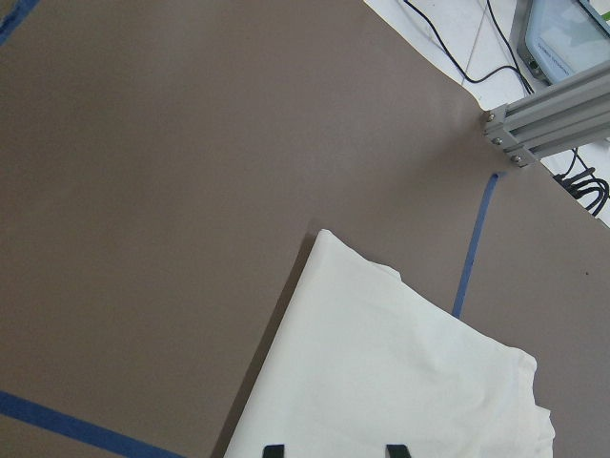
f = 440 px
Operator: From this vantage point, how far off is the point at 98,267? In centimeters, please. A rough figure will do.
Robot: Approximately 26 centimeters
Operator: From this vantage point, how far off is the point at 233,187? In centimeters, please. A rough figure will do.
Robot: Approximately 32 centimeters
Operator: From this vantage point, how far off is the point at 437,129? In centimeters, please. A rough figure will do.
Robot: Approximately 43 centimeters
